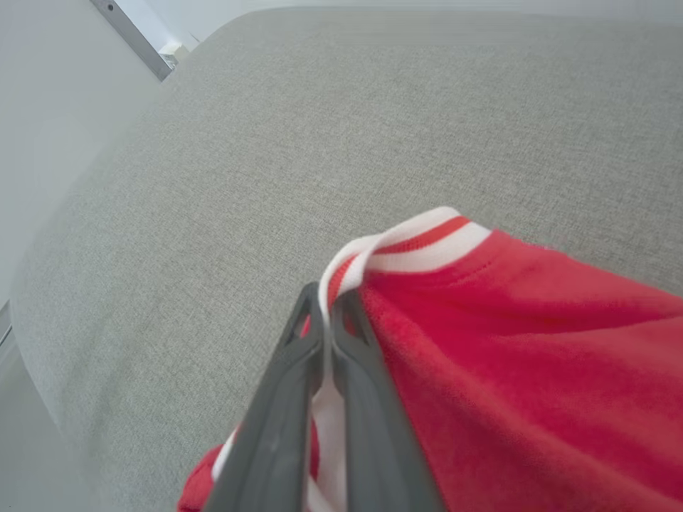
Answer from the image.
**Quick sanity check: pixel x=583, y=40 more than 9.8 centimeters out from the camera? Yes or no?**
Yes.

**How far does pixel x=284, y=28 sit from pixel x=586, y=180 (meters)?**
0.347 meters.

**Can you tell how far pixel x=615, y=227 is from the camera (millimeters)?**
157 millimeters.

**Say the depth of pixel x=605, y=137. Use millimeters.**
183 millimeters.

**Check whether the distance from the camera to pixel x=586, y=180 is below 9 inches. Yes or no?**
Yes.

